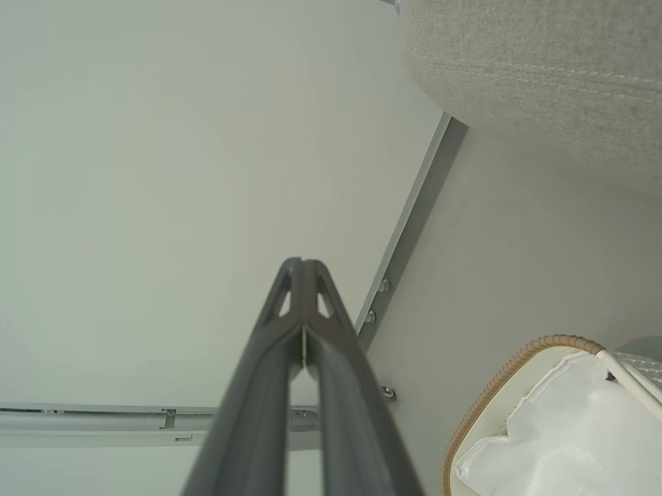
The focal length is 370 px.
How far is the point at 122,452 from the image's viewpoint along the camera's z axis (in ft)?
2.377

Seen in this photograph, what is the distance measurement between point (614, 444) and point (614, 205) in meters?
0.274

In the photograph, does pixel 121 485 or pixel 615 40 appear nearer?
pixel 615 40

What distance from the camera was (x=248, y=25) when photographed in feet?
1.780

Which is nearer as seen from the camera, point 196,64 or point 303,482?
point 196,64

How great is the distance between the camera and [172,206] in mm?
653

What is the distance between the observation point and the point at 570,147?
233 mm

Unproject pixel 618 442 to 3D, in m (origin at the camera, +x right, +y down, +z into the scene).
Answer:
(0.295, 0.200, 0.401)

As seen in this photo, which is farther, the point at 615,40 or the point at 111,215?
the point at 111,215

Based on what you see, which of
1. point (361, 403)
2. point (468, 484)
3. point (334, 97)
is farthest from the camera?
point (334, 97)

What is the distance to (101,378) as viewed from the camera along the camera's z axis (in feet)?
2.648

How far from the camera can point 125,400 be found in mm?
860

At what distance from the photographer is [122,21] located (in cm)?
49.7

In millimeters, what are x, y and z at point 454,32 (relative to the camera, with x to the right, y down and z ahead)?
(88, -155, 268)

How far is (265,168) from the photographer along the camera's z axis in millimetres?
660

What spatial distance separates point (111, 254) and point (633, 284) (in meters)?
0.799

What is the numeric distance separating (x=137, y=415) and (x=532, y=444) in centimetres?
83.8

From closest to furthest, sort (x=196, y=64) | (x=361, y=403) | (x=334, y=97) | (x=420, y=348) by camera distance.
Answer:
(x=361, y=403) < (x=196, y=64) < (x=334, y=97) < (x=420, y=348)

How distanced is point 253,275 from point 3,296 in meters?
0.495

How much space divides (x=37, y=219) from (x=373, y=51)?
0.655 meters

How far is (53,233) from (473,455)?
75.0 centimetres

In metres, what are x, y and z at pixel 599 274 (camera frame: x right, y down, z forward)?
(0.335, 0.033, 0.490)

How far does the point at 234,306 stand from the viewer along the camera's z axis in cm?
79.9
